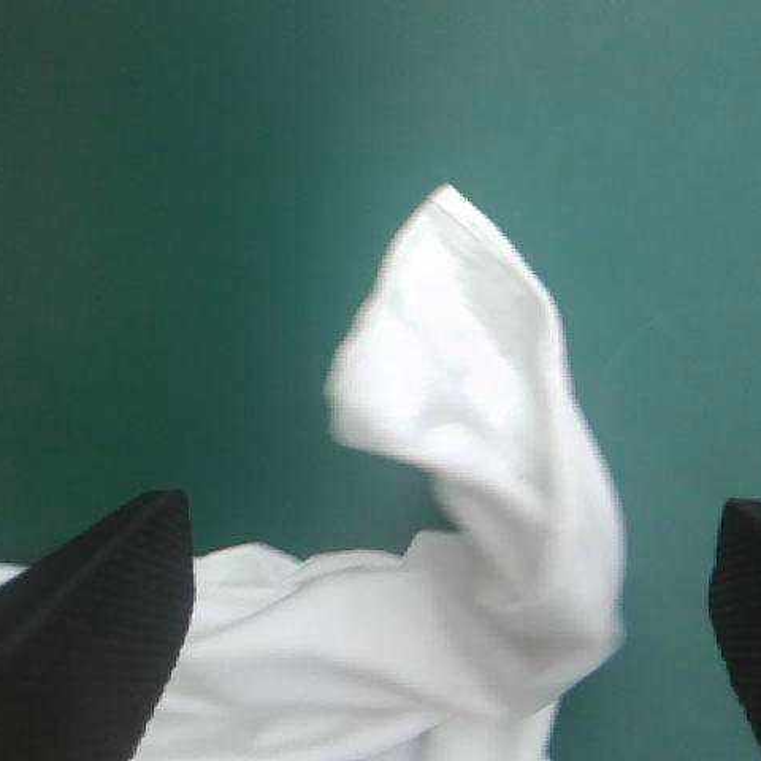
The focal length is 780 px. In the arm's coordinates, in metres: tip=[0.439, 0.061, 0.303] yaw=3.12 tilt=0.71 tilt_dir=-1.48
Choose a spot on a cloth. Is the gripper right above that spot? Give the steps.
Cloth: at (438, 653)
Going straight down, the gripper lands at: (488, 595)
Gap right in the image ~ -0.020 m
Gap up in the image ~ -0.021 m
Image right, in the arm's axes = (cos(yaw), sin(yaw)) = (cos(3.12), sin(3.12)) = (-1.000, 0.022)
Image up, in the arm's axes = (-sin(yaw), cos(yaw)) = (-0.022, -1.000)
Move = gap right * image right + gap up * image up = -0.020 * (-1.000, 0.022) + (-0.021) * (-0.022, -1.000) = (0.020, 0.021) m
Target = tip + move = (0.439, 0.061) + (0.020, 0.021) = (0.459, 0.082) m
Distance to move = sqrt(0.020**2 + 0.021**2) = 0.029 m
Lined up (within 0.02 m)? 0.029 >= 0.02, so no
